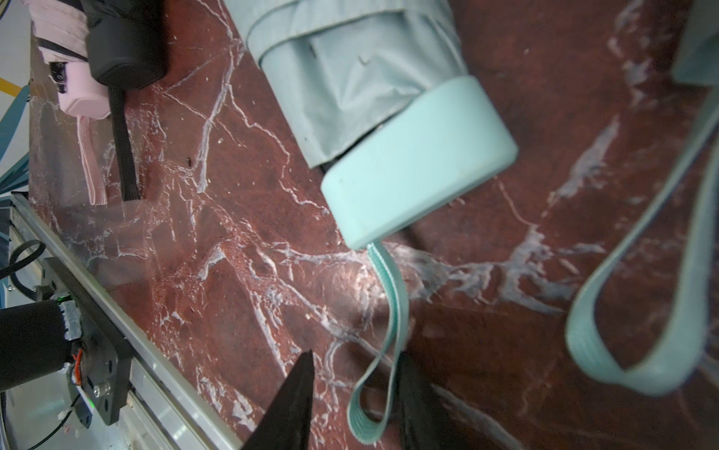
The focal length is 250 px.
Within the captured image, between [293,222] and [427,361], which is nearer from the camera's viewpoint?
[427,361]

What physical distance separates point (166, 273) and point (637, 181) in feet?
0.795

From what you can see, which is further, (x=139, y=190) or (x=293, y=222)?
(x=139, y=190)

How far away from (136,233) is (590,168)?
27.3 cm

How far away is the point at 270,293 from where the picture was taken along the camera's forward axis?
0.131m

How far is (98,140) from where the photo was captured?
228 mm

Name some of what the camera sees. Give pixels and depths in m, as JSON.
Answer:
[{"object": "bare mint-green folded umbrella", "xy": [351, 77], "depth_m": 0.070}]

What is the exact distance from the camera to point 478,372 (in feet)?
0.280

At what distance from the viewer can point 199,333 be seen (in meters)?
0.164

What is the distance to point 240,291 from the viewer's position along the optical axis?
5.61 inches

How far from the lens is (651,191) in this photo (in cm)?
6.4

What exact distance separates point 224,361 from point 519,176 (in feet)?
0.573

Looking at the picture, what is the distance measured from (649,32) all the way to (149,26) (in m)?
0.234

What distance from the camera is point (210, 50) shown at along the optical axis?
5.76 inches

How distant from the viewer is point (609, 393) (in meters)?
0.070

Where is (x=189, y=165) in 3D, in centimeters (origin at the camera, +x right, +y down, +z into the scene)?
(-10.5, -3.3, 16.1)

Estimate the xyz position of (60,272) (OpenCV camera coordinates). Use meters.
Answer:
(-0.314, 0.051, 0.269)
